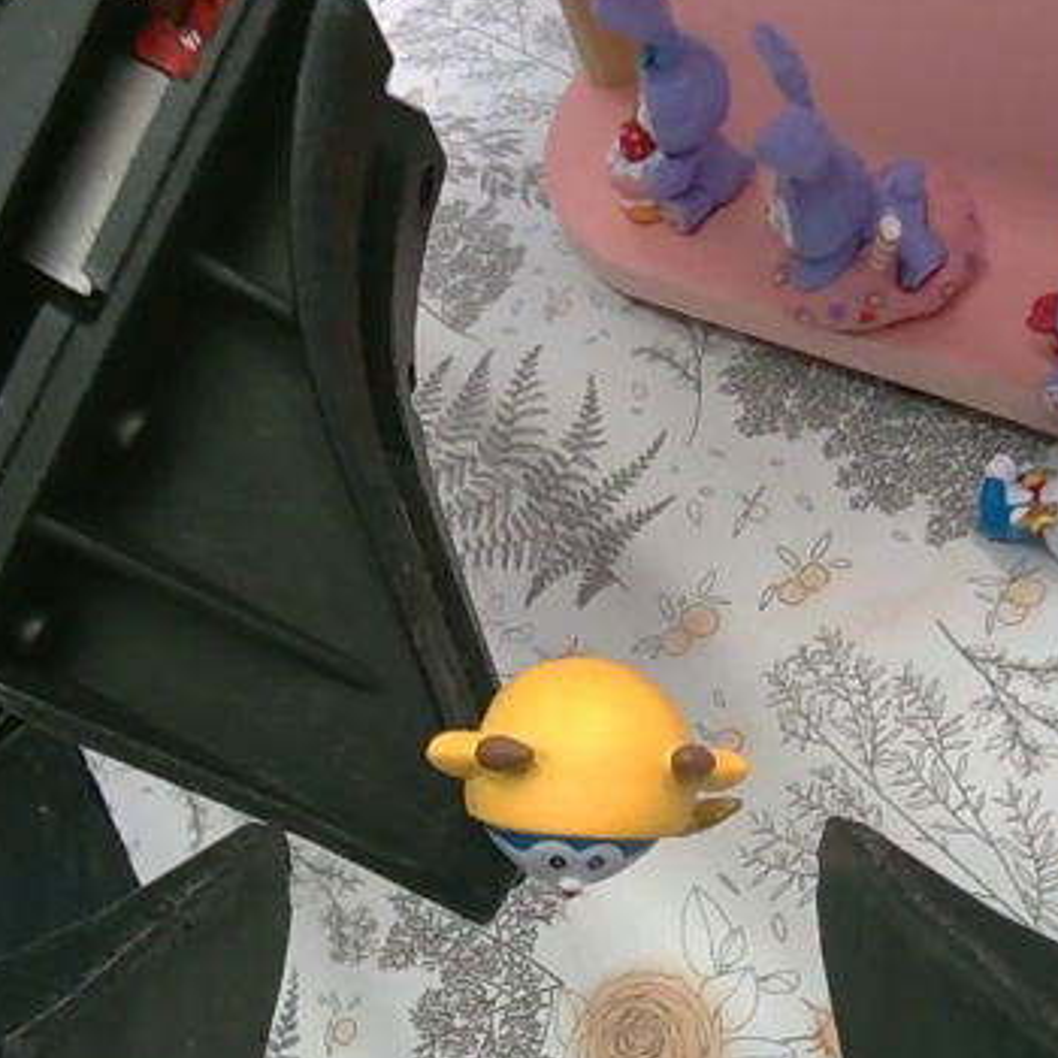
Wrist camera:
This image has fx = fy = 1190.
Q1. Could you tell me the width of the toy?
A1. 28 millimetres

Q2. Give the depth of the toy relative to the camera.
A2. 139 millimetres

